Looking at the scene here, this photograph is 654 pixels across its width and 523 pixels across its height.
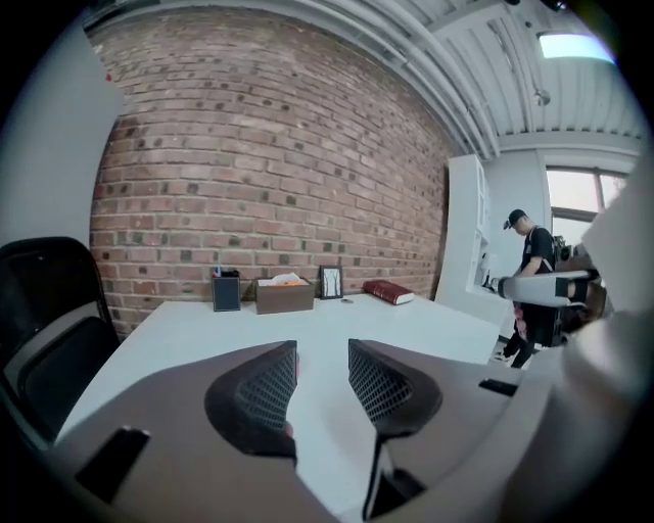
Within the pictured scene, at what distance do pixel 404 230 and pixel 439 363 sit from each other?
39.29 inches

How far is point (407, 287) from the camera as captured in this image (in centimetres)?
103.7

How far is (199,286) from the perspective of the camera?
0.47 m

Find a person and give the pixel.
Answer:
(531, 260)

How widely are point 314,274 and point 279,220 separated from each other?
0.895 feet

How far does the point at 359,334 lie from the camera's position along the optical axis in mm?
417

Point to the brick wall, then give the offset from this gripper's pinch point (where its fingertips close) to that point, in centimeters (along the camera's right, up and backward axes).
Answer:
(267, 175), offset (-23.1, 38.0, -40.7)

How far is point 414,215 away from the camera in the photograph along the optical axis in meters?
0.95

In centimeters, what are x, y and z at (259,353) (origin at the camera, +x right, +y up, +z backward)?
(-4.1, -5.7, -8.2)

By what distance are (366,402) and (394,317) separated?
529mm

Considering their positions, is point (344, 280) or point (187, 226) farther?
point (344, 280)

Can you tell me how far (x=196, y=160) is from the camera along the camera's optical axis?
0.39 meters

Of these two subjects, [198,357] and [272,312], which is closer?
[198,357]

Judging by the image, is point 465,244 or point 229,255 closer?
point 229,255

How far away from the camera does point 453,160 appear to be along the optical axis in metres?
1.00

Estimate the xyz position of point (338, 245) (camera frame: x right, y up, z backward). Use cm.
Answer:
(5.7, 7.4, -71.3)

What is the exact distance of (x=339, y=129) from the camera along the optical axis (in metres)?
0.61

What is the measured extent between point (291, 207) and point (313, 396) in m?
0.59

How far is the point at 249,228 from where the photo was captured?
52.4cm
